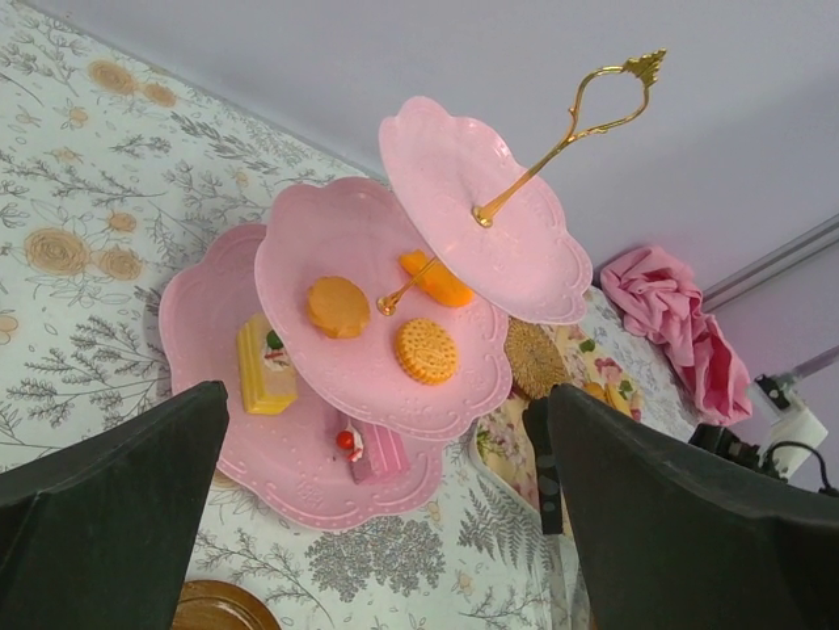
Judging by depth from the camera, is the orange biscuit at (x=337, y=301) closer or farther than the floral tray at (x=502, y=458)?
closer

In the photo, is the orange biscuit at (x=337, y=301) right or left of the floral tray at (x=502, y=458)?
left

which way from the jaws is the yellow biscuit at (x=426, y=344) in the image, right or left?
right

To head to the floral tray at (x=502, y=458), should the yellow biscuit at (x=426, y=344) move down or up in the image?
down

